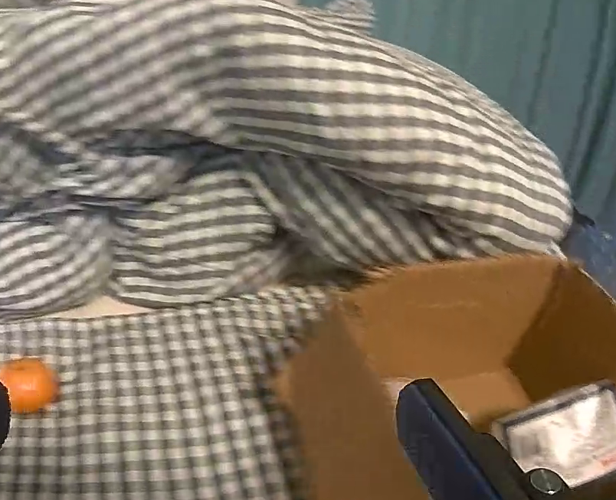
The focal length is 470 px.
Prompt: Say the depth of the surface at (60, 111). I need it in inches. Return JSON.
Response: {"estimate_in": 14.1}

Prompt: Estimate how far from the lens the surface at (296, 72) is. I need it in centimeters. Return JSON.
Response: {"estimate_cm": 35.2}

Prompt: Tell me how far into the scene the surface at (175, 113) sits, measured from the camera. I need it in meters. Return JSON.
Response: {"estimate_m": 0.378}

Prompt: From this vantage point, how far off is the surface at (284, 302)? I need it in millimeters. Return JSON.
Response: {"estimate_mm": 520}

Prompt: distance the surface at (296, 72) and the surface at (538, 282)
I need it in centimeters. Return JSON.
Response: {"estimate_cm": 29.1}

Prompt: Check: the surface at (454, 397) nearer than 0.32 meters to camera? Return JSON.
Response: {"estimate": false}

